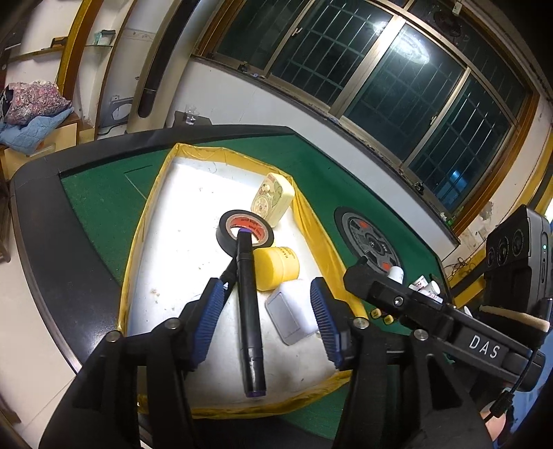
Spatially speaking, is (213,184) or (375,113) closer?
(213,184)

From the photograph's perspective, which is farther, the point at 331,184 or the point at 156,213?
the point at 331,184

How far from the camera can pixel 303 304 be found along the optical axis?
0.153 meters

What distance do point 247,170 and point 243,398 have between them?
0.276 metres

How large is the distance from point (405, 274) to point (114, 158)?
580 millimetres

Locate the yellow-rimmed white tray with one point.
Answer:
[138, 242]

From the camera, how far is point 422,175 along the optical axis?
4.167 ft

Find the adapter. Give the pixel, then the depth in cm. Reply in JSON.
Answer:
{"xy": [290, 318], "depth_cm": 15.0}

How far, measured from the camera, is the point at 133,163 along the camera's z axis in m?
0.228

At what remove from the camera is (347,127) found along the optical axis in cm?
130.9

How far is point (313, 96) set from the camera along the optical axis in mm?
1358

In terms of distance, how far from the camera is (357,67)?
1.083m

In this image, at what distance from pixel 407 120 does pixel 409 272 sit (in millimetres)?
1334

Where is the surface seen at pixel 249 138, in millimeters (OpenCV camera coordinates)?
(-42, -219, 492)

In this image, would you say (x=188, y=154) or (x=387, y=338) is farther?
(x=188, y=154)

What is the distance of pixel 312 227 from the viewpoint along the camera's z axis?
258mm

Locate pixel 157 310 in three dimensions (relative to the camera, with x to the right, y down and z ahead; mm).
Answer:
(-75, 58, 126)

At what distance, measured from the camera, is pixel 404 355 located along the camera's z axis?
61 mm

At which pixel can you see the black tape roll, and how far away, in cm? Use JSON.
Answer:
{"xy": [226, 237], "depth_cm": 19.7}

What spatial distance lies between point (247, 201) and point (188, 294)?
160 mm

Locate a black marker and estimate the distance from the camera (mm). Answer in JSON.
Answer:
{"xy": [250, 311], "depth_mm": 143}
